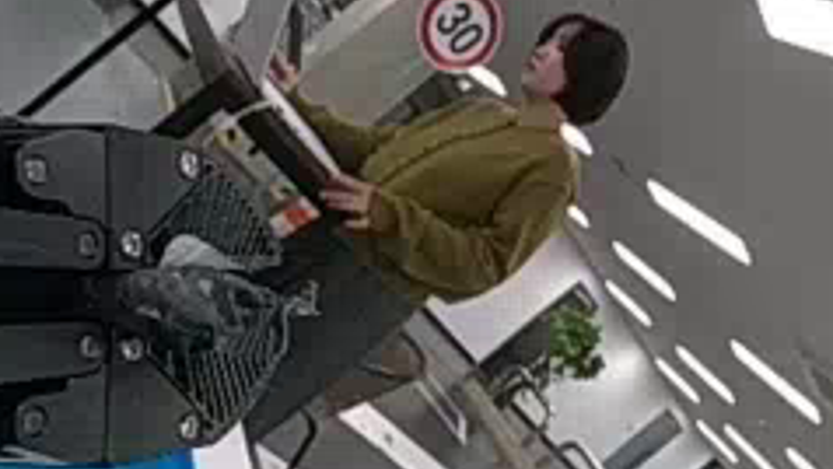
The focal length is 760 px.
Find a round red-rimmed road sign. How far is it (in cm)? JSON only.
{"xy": [460, 12], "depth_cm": 375.7}
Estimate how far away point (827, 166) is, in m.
3.88
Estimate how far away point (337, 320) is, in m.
1.55
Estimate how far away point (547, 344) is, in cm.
853.2
